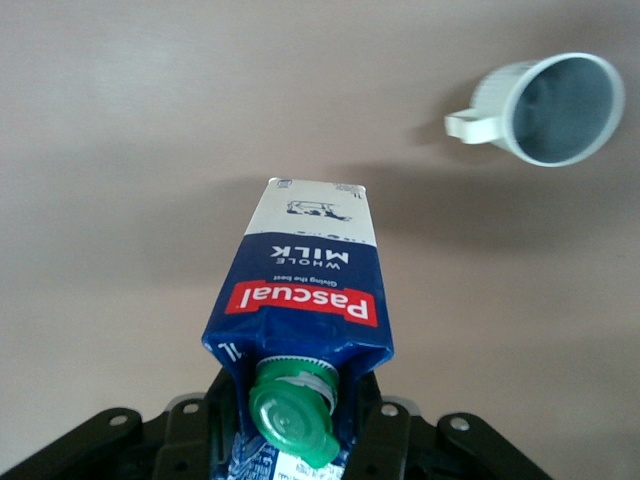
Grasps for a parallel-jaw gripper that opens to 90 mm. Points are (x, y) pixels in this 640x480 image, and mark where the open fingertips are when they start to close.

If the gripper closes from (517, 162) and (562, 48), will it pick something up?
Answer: Yes

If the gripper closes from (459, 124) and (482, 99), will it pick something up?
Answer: No

